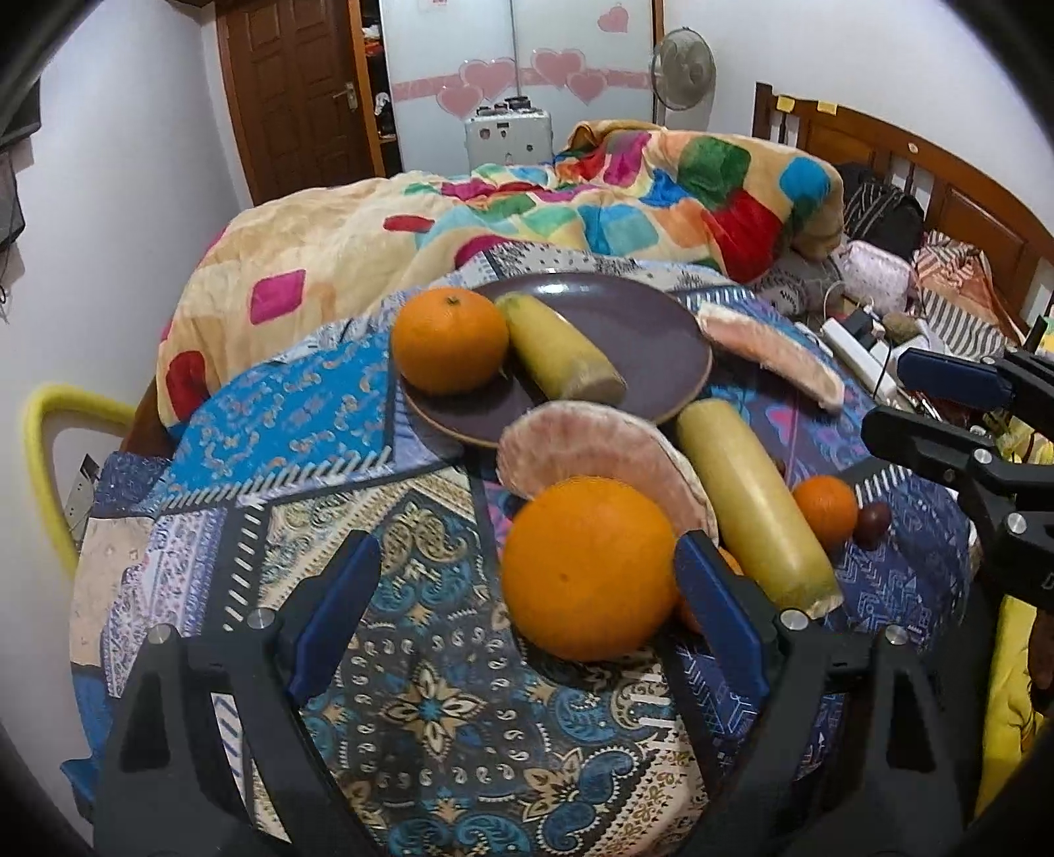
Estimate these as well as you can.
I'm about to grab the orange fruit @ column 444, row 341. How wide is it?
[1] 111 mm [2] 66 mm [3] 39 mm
2
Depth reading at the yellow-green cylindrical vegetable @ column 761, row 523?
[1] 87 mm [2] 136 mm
2
